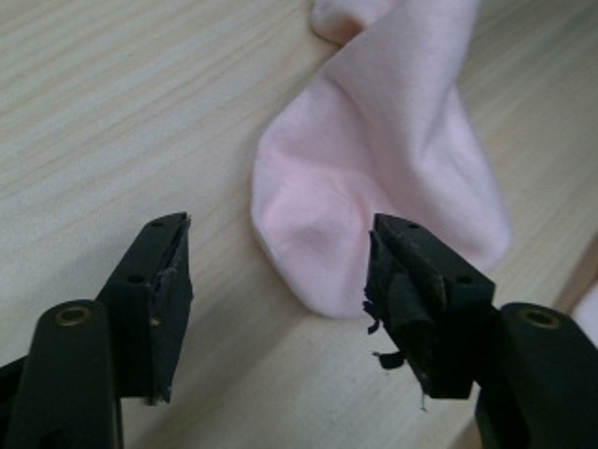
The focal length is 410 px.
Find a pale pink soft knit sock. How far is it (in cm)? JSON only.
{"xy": [369, 148], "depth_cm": 12.5}
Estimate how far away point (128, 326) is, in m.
0.067
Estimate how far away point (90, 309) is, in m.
0.068
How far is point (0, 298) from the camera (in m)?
0.114
